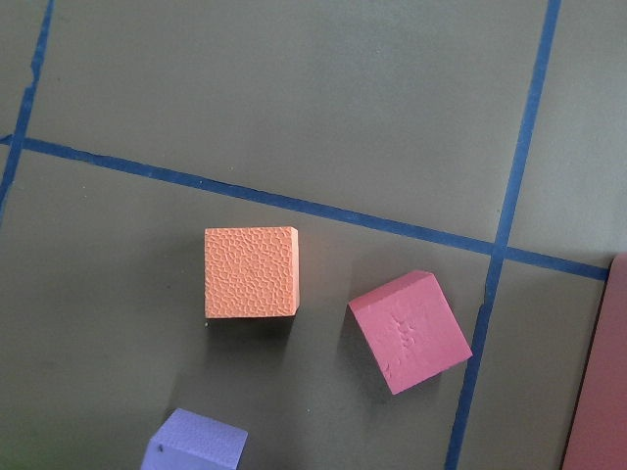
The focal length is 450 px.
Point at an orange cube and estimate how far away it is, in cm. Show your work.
Position in the image: (251, 263)
Opposite edges: (205, 273), (298, 271)
Size in the image = sqrt((298 - 205)^2 + (273 - 271)^2) = 93 px
Physical size: about 6.3 cm
Distance from the camera = focal length * physical size / size in the image = 450 * 6.3 / 93 = 30.5 cm
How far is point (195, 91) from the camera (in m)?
0.369
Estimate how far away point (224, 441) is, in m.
0.335
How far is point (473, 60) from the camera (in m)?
0.365
